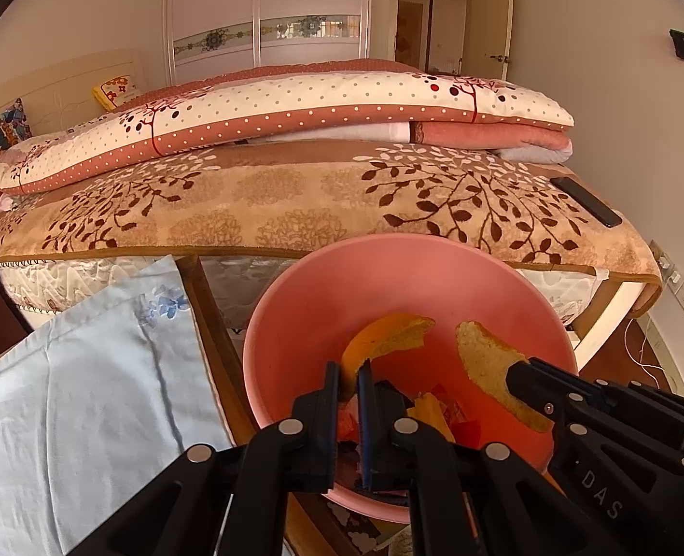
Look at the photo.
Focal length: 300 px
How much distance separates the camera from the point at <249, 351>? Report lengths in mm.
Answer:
About 164mm.
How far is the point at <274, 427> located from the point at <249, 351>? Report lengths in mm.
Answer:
It's about 93mm.
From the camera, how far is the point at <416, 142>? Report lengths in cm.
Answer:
I'd estimate 50.6cm.
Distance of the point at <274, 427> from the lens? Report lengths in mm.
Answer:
Around 77mm.
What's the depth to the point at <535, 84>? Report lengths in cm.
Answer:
The camera is 143.2cm from the point at <535, 84>.
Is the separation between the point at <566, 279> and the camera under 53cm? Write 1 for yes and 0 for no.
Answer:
1
